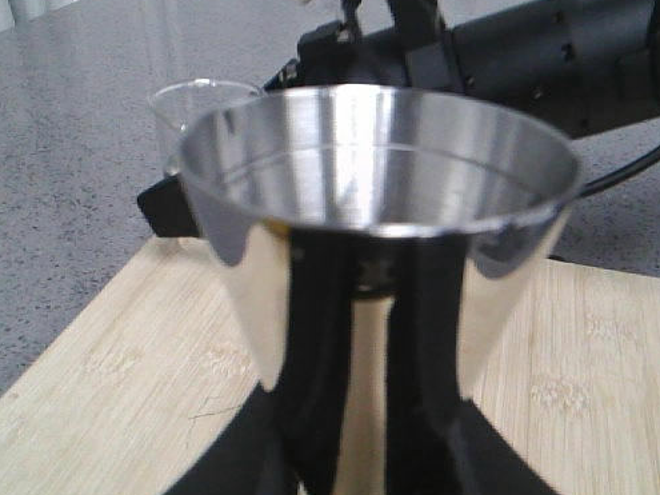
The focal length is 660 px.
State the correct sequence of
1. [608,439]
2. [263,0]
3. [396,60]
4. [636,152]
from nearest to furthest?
[608,439] < [396,60] < [636,152] < [263,0]

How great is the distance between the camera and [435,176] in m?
0.101

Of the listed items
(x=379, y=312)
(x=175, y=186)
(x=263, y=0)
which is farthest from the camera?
(x=263, y=0)

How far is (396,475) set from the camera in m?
0.086

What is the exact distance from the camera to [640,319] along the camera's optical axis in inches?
10.63

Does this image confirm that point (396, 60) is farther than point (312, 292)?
Yes

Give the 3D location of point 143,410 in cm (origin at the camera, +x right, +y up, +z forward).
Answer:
(-6.4, -5.5, 23.2)

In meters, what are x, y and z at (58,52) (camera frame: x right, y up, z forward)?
(-0.232, 0.167, 0.571)

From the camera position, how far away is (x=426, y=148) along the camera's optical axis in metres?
0.101

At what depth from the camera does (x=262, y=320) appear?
0.235ft

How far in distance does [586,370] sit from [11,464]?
0.653ft

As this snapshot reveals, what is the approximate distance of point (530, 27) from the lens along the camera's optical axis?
23.2 cm

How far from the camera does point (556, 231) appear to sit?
0.219 feet

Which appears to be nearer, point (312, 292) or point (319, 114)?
point (312, 292)

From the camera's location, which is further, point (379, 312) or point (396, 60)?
point (396, 60)

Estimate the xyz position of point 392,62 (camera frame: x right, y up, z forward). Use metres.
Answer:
(0.024, 0.070, 0.244)

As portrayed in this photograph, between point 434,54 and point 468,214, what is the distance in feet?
0.506

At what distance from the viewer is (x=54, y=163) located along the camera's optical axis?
413mm

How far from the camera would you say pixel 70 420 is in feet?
0.750

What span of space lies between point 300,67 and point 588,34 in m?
0.110
